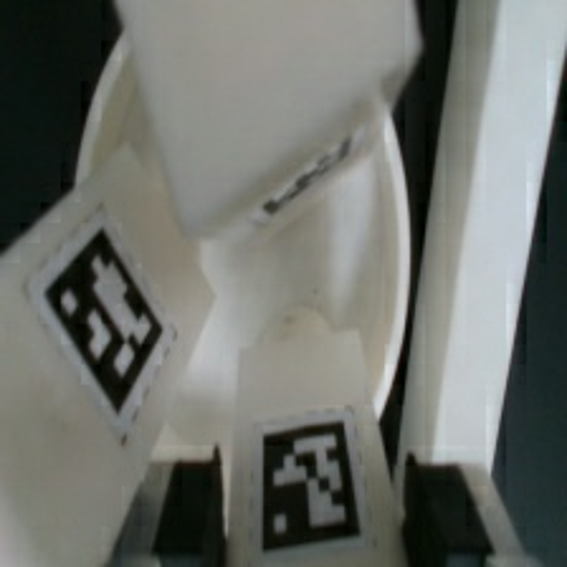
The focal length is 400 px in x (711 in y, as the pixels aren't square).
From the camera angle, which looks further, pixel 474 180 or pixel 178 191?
pixel 474 180

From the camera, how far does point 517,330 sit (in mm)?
159

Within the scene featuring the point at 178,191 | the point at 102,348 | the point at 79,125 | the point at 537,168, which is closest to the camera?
the point at 178,191

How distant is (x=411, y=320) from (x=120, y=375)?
11.0 cm

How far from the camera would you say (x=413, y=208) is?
15.0 cm

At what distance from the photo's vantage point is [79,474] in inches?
2.89

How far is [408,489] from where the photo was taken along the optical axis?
8.0 cm

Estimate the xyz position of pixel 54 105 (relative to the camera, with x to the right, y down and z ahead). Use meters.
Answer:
(-0.082, -0.034, 0.141)

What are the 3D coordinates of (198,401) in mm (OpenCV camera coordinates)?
(-33, 25, 148)

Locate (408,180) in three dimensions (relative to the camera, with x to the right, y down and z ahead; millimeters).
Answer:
(45, -20, 148)

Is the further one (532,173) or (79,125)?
(79,125)

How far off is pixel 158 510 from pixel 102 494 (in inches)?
0.45

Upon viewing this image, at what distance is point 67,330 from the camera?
7.8 cm

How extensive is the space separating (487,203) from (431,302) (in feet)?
0.10

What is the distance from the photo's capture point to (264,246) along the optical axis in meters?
0.14

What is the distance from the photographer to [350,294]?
0.468ft

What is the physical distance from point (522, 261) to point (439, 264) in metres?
0.03

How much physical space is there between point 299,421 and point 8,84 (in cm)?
12.4

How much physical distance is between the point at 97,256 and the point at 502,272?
0.11 meters

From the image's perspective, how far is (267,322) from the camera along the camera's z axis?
0.479 feet

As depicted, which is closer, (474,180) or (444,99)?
(474,180)

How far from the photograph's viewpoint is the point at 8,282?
0.232 ft

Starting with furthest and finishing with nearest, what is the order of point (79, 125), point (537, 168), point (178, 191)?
point (79, 125) → point (537, 168) → point (178, 191)
